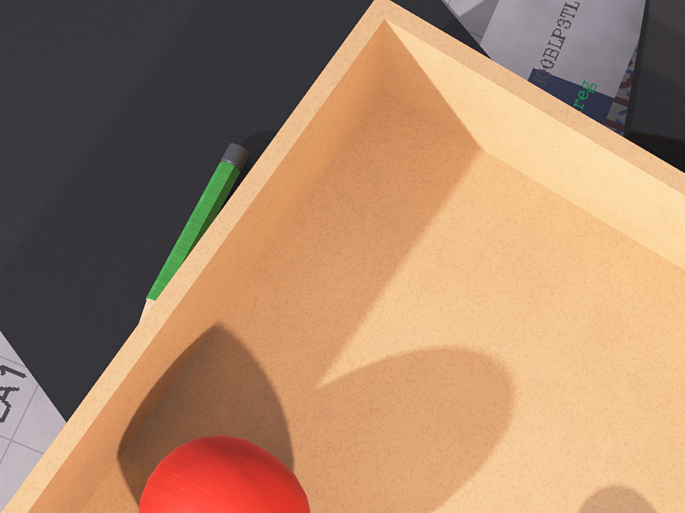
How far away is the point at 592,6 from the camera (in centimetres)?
90.4

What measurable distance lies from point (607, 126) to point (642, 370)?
11.6 cm

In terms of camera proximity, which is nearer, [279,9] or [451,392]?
[451,392]

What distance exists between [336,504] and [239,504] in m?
0.08

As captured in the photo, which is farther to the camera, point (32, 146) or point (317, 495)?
point (32, 146)

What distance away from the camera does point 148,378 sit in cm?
80.1

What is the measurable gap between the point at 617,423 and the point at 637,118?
13.1cm

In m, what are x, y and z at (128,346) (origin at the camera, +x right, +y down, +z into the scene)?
(-0.084, 0.035, 0.773)

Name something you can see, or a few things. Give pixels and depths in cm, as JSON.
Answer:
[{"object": "pencil", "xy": [201, 216], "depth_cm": 86.1}]

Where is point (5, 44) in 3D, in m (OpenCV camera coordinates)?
(-0.154, -0.097, 0.900)

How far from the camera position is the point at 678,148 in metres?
0.85

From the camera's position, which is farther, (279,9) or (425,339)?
(279,9)

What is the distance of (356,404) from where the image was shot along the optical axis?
839 mm

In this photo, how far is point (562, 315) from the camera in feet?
2.79

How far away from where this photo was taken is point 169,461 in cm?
77.6

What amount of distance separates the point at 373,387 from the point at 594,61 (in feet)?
0.61

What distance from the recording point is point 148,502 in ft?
2.53

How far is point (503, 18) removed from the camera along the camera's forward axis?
0.90 meters
